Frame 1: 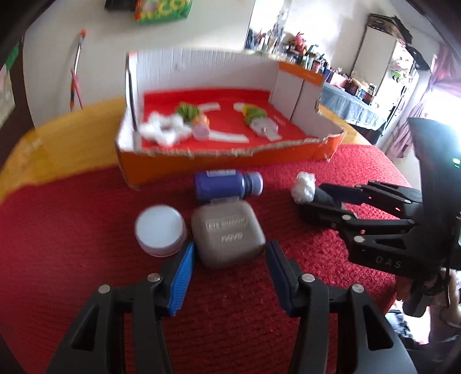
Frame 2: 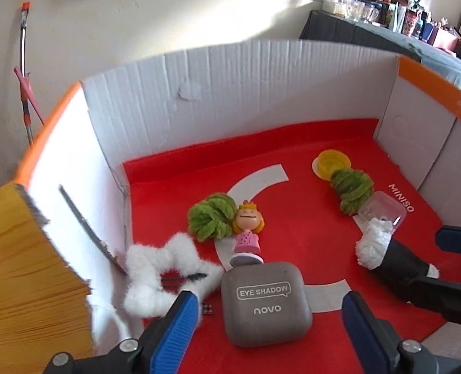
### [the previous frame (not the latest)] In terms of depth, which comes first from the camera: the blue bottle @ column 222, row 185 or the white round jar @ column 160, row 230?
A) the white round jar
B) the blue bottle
A

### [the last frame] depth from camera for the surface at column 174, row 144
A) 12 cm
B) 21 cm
B

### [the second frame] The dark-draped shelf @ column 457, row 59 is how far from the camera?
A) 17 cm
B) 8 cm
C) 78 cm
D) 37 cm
C

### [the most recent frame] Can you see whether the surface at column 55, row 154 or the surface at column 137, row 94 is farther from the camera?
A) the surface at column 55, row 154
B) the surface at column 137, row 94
B

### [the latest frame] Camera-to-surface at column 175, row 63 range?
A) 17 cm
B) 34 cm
A

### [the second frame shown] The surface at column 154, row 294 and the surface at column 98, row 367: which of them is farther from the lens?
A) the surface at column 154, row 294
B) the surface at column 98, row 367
A

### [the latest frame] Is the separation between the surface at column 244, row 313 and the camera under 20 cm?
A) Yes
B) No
A

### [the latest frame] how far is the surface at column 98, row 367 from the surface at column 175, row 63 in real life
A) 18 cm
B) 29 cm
A

